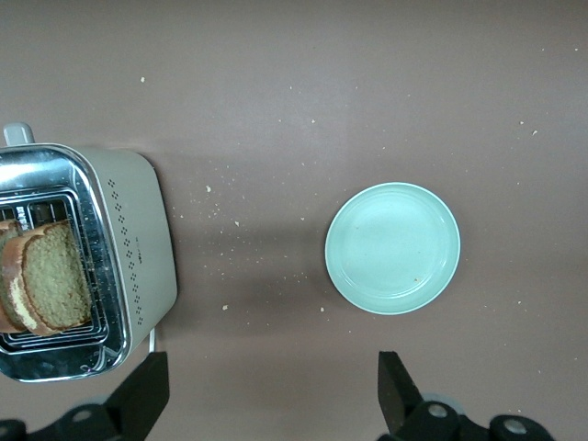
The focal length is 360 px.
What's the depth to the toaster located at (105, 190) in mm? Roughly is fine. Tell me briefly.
Maybe 363 mm.

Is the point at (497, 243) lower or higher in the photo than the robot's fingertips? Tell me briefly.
The point at (497, 243) is higher in the photo.

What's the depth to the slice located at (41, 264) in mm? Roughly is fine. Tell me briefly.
Maybe 330 mm.

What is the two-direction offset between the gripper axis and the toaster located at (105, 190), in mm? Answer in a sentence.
Shift 187 mm to the left and 79 mm up.

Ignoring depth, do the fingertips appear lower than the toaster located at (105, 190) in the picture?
Yes.

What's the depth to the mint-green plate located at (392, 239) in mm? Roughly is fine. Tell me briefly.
Maybe 534 mm.

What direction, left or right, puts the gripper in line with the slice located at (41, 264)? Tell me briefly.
Looks like left.

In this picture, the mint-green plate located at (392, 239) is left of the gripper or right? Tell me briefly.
Right, as far as I can tell.

